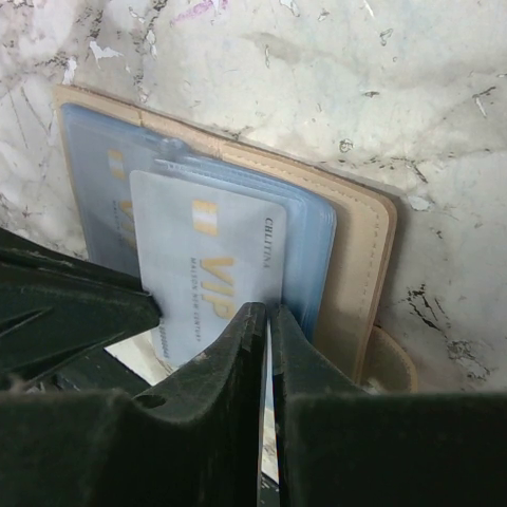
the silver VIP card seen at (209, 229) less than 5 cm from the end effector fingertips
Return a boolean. True
